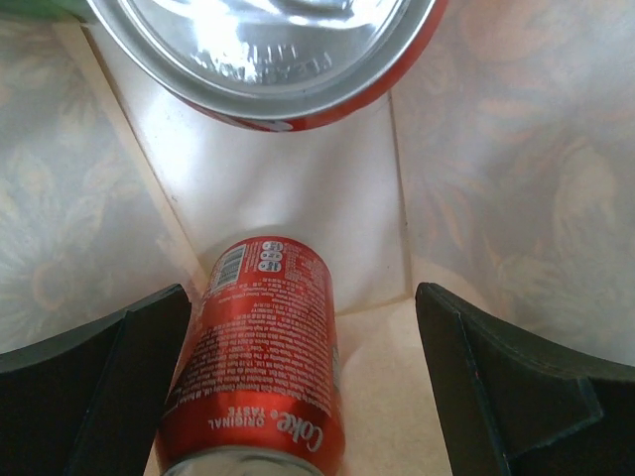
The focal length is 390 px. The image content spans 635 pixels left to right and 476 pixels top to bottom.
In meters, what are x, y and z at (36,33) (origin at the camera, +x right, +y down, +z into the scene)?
(-0.101, -0.074, 0.136)

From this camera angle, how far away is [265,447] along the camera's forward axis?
10.0cm

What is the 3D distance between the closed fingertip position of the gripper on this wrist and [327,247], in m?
0.059

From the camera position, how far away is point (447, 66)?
0.437 feet

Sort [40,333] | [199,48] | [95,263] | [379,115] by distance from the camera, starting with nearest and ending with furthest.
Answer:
1. [199,48]
2. [40,333]
3. [95,263]
4. [379,115]

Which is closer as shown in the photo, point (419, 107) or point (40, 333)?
point (40, 333)

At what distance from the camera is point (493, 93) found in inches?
4.73

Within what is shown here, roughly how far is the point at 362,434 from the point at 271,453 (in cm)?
7.5

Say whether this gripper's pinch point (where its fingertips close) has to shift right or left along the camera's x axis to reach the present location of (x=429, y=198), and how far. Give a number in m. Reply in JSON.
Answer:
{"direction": "right", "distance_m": 0.055}

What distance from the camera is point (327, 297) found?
0.165m

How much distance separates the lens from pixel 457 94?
0.440ft

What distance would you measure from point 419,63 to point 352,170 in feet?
0.183

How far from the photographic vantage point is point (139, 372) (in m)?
0.106

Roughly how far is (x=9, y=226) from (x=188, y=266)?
8.1 centimetres

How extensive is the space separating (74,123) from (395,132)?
0.130 m

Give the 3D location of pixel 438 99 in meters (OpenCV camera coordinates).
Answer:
(0.043, -0.053, 0.144)

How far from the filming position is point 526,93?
0.109 metres

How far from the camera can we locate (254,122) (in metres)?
0.067

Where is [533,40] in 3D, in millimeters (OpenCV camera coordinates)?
(56, -54, 101)

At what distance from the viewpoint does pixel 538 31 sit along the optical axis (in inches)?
3.91

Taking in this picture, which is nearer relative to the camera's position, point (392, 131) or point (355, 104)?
point (355, 104)

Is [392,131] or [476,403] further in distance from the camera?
[392,131]

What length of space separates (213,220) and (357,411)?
0.113 m

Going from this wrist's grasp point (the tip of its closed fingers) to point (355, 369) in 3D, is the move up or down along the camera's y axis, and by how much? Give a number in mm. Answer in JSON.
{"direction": "down", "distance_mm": 43}

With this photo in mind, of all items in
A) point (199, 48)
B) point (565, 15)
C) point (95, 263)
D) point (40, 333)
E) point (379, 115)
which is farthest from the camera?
point (379, 115)

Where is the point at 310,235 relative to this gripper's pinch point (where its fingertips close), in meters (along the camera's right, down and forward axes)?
(0.001, -0.022, 0.052)
